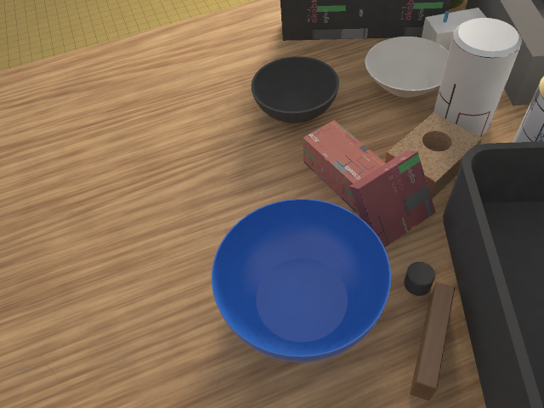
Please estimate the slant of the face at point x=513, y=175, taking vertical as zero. around 0°
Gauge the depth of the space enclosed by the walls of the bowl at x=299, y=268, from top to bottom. around 5.5 centimeters
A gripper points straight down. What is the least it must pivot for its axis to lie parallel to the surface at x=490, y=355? around 0°
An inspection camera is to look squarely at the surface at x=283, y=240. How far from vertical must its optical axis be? around 46°
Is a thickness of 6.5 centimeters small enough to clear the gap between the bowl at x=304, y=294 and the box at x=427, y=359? no
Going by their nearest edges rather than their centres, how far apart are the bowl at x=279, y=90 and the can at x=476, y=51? around 11.5 centimeters
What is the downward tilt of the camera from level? around 52°
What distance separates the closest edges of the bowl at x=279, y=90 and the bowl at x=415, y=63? around 3.8 centimeters
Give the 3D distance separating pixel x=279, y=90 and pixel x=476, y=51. around 24.9 centimeters
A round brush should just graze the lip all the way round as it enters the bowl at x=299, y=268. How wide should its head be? around 15.0 centimeters
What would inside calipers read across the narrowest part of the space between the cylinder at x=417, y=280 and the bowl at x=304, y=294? around 2.9 centimeters
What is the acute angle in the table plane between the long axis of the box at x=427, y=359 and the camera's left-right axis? around 69°
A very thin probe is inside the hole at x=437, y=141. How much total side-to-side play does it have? around 3.1 centimeters
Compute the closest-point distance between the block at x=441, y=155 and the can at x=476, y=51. around 0.4 centimeters
